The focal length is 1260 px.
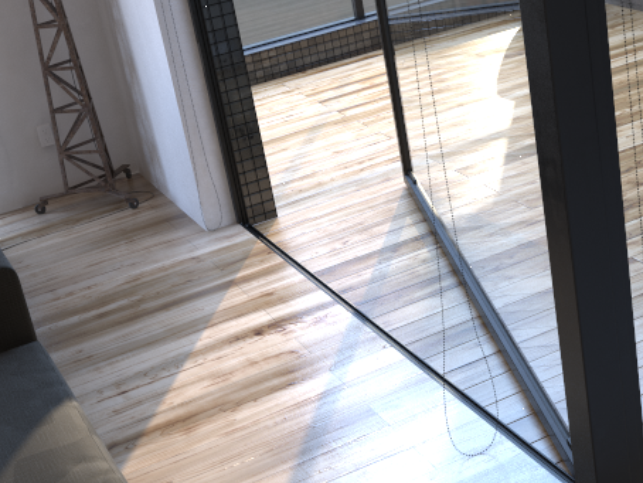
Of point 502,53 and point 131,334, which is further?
point 131,334

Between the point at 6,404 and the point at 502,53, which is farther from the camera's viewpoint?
the point at 6,404

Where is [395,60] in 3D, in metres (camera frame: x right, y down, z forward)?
(0.30, -0.72, 4.97)

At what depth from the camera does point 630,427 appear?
295 cm

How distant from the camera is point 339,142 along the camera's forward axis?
6070 millimetres

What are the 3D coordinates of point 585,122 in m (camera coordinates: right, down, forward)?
(0.56, -0.25, 2.63)

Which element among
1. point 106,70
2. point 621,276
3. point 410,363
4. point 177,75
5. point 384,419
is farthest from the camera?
point 106,70

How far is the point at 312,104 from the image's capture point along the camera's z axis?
22.1 feet

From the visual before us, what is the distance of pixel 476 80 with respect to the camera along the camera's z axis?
11.4 ft

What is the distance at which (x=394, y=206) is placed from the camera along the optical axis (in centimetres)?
520

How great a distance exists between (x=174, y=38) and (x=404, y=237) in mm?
1174

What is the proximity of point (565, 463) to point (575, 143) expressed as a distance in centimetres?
103

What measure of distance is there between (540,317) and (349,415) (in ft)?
2.30

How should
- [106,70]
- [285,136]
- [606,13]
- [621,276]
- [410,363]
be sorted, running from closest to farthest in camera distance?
[606,13], [621,276], [410,363], [106,70], [285,136]

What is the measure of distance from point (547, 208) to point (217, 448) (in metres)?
1.38

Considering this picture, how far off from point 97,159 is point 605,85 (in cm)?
371

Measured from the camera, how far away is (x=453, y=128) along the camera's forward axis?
3.98 meters

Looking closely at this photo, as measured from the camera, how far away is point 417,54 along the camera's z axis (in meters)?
4.41

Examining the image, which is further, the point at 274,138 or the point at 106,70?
the point at 274,138

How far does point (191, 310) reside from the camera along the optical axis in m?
4.54

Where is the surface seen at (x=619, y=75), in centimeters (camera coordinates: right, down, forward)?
(65, -36, 268)

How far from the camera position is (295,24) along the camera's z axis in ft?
24.2

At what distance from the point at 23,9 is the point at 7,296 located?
91.3 inches
